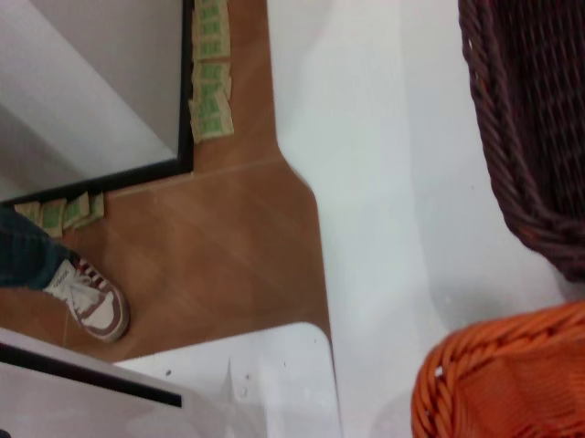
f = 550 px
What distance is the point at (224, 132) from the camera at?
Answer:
4.6 feet.
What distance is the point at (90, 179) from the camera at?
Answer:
4.6 feet.
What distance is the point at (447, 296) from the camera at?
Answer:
1.0 feet.
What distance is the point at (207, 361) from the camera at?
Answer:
2.9 feet.
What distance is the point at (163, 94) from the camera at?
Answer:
4.4 feet.
